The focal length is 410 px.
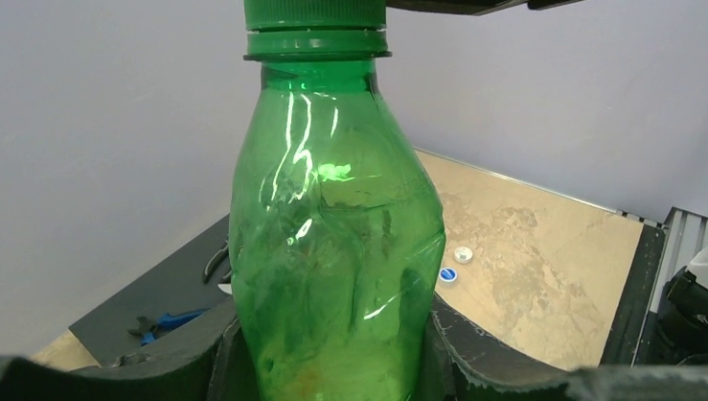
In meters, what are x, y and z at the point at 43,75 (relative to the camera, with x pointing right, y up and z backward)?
(-0.396, 0.159, -0.535)

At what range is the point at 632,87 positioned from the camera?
687 millimetres

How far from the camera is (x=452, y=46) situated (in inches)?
33.20

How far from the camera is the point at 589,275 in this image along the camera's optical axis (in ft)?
2.180

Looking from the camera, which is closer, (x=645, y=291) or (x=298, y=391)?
(x=298, y=391)

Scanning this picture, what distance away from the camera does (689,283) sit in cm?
48.3

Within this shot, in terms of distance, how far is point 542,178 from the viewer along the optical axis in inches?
34.52

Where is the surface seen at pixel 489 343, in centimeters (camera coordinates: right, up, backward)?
(2.7, -2.9, -8.2)

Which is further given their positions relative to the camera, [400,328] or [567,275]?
[567,275]

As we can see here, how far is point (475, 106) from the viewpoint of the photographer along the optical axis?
0.884 m

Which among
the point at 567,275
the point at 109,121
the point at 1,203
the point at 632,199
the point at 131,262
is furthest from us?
the point at 632,199

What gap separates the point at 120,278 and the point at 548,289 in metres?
0.715

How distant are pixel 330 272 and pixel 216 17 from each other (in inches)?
27.77

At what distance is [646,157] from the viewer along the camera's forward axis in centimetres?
73.3

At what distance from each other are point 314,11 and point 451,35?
82.5cm

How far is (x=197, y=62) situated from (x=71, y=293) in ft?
1.373

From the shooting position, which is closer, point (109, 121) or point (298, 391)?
point (298, 391)

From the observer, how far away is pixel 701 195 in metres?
0.712

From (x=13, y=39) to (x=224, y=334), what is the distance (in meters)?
0.602

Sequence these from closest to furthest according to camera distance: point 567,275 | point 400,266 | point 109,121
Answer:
1. point 400,266
2. point 109,121
3. point 567,275

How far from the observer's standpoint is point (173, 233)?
765 millimetres

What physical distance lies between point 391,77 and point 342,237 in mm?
944

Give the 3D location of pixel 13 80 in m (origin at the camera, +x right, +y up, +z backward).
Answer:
(-0.417, 0.147, -0.515)
